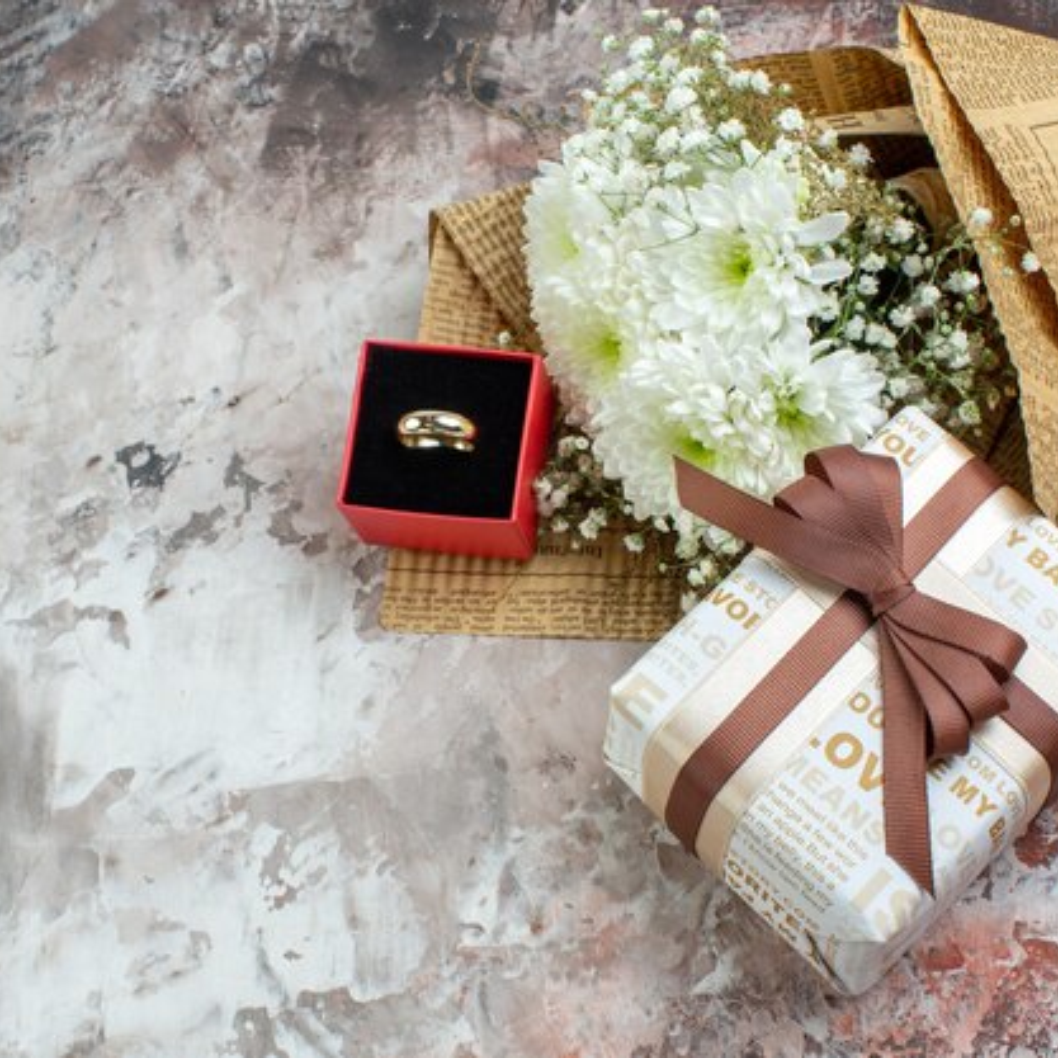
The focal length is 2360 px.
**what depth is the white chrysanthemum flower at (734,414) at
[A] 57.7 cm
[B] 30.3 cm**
[A]

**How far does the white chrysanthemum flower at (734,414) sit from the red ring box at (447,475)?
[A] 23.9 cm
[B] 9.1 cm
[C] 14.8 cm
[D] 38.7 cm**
[B]

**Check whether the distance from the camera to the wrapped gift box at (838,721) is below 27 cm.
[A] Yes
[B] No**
[B]

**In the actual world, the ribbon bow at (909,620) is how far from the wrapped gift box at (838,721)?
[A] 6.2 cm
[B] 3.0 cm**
[B]

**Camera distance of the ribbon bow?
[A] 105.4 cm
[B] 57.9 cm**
[B]

